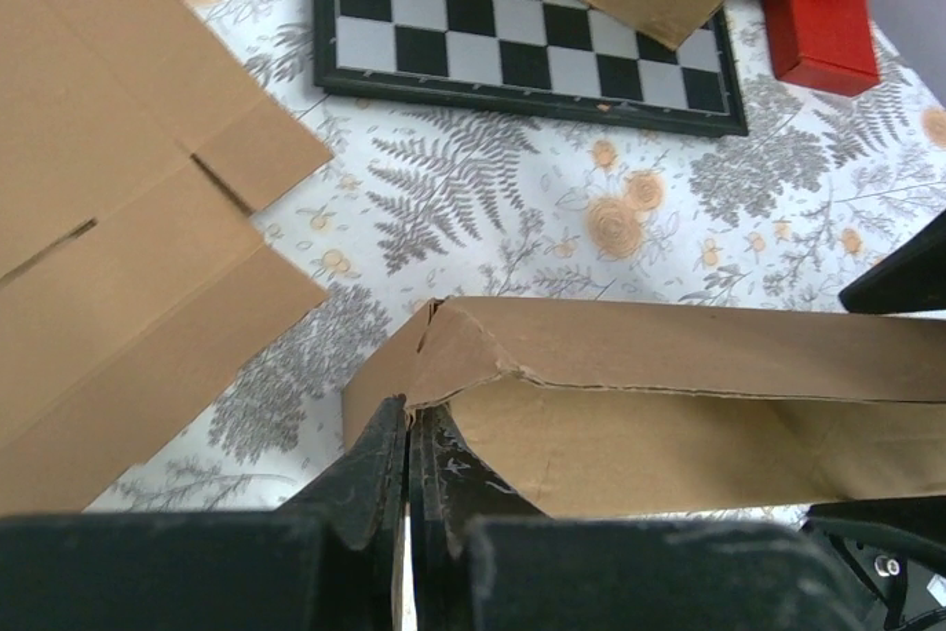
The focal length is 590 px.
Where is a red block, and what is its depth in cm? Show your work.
Location: (818, 28)
Edges: (770, 48), (872, 48)
Apparent span = 872 - 770 = 102 px
Real span ≈ 8.6 cm
Distance = focal length · real span / apparent span = 590 · 8.6 / 102 = 49.7 cm
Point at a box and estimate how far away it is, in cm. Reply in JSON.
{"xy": [68, 145], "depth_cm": 31.1}
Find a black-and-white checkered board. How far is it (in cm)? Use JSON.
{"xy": [514, 55], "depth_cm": 39.2}
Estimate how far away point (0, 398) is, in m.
0.277
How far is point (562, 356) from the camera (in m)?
0.125
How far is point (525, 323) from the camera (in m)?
0.139
